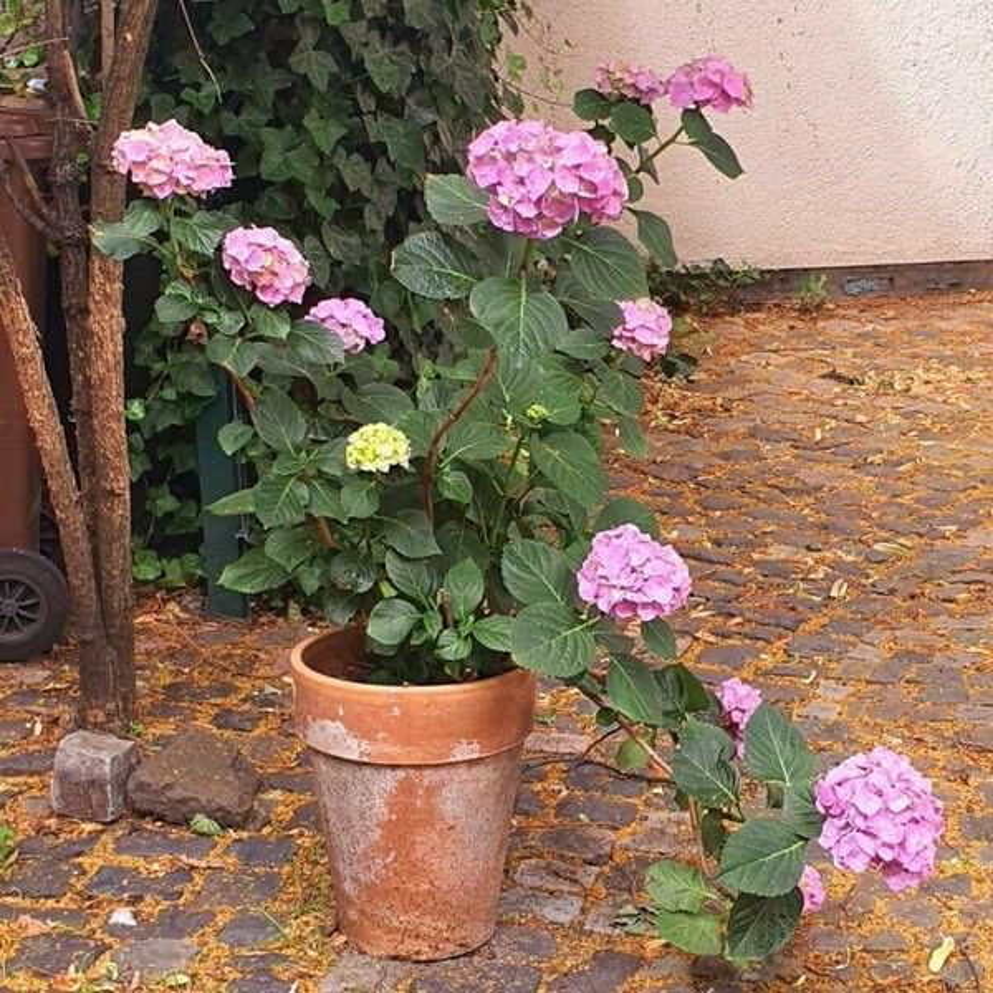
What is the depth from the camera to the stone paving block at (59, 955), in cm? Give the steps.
Opposite edges: (4, 968), (102, 947)
True span parallel to the image plane ≈ 18.7 cm
Span in pixels = √((102 - 4)² + (968 - 947)²) = 100 px
Focal length ≈ 1910 px
Distance from the camera = focal length × true span / span in pixels = 1910 × 18.7 / 100 = 357.2 cm
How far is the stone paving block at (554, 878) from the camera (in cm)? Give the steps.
Opposite edges: (509, 870), (594, 881)
True span parallel to the image plane ≈ 17.3 cm
Span in pixels = √((594 - 509)² + (881 - 870)²) = 86 px
Distance from the camera = focal length × true span / span in pixels = 1910 × 17.3 / 86 = 384.2 cm
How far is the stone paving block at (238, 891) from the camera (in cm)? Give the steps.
Opposite edges: (200, 889), (279, 890)
True span parallel to the image plane ≈ 15.7 cm
Span in pixels = √((279 - 200)² + (890 - 889)²) = 79 px
Distance from the camera = focal length × true span / span in pixels = 1910 × 15.7 / 79 = 379.6 cm
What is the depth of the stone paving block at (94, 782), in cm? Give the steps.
Opposite edges: (93, 731), (93, 822)
True span parallel to the image plane ≈ 19.5 cm
Span in pixels = 822 - 731 = 91 px
Distance from the camera = focal length × true span / span in pixels = 1910 × 19.5 / 91 = 409.3 cm
